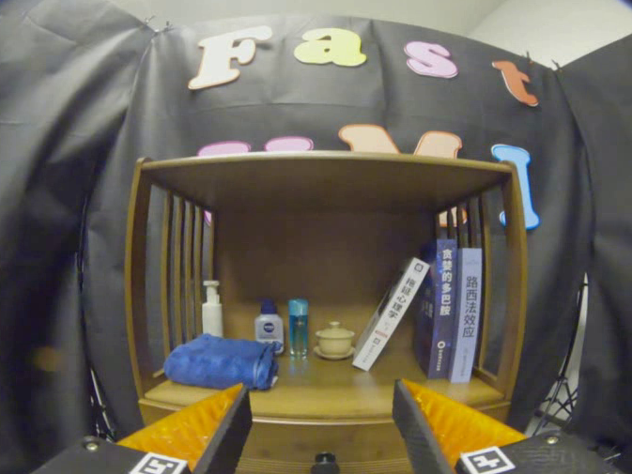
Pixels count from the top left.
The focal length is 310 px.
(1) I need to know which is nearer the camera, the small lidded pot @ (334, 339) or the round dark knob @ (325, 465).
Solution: round dark knob
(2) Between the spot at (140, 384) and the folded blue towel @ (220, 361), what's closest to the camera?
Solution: spot at (140, 384)
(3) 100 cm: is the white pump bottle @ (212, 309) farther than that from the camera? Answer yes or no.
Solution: No
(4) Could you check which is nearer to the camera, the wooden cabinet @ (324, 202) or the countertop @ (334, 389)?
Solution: countertop
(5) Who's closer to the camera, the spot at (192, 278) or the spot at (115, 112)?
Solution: spot at (192, 278)
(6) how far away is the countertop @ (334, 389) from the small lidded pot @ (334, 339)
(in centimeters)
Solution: 15.7
